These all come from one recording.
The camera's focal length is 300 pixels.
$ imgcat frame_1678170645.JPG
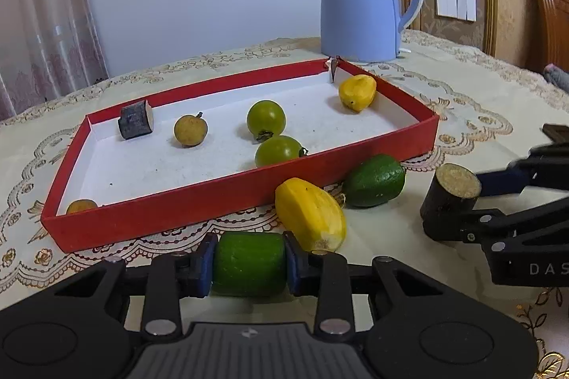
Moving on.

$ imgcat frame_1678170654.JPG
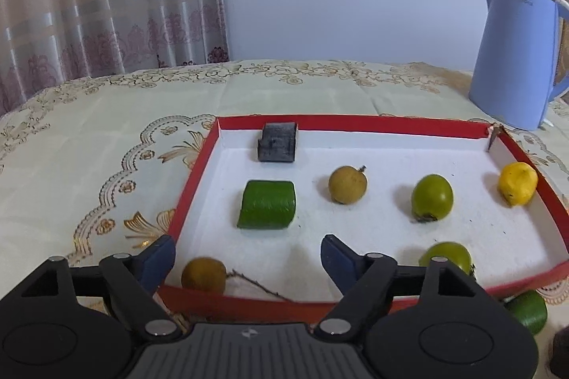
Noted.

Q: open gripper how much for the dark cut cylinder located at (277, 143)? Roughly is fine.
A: 3 cm
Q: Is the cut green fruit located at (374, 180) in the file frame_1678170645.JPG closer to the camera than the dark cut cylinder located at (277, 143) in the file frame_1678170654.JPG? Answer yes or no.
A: Yes
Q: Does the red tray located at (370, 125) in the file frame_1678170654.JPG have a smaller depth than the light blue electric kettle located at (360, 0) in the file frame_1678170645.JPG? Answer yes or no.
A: Yes
